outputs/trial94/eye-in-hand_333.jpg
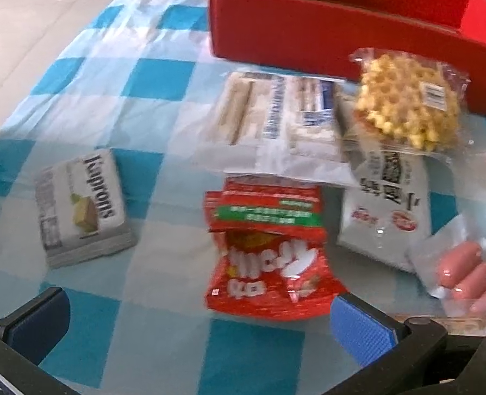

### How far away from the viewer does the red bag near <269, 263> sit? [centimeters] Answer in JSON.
{"answer_cm": 22.4}

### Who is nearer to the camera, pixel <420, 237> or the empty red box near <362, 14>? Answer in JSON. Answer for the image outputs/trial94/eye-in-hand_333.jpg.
{"answer": "pixel <420, 237>"}

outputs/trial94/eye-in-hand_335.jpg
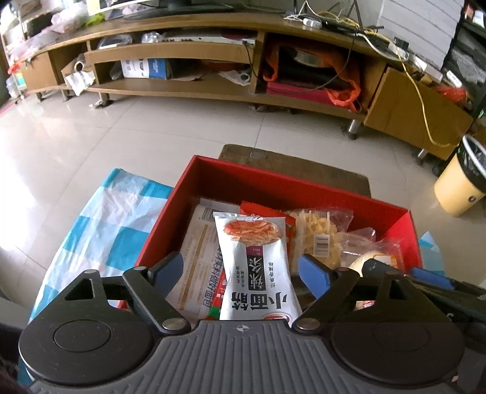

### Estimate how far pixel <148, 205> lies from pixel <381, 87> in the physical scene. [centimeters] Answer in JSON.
{"answer_cm": 72.3}

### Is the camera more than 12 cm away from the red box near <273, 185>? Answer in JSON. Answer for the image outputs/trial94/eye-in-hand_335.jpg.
{"answer": true}

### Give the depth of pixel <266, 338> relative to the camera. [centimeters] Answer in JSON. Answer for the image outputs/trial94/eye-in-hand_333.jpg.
{"answer_cm": 22.4}

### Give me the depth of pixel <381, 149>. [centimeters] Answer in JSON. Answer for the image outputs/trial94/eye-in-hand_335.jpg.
{"answer_cm": 81.4}

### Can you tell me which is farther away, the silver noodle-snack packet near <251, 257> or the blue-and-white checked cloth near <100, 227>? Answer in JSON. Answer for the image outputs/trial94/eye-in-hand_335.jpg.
{"answer": "blue-and-white checked cloth"}

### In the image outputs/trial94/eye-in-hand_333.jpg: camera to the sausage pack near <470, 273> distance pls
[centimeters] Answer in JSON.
{"answer_cm": 23.2}

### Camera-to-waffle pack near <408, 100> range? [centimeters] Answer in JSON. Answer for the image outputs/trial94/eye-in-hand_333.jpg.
{"answer_cm": 26.5}

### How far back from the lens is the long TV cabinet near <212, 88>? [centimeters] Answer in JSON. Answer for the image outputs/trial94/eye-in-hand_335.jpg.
{"answer_cm": 73.5}

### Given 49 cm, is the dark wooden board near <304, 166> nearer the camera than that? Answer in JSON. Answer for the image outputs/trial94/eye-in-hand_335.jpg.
{"answer": true}

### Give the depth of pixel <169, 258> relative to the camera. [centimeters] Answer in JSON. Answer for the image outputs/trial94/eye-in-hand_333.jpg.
{"answer_cm": 24.7}

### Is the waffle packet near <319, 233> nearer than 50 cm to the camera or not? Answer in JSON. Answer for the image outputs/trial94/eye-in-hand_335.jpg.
{"answer": true}

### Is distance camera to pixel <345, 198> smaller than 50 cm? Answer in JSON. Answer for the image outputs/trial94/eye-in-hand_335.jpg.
{"answer": true}

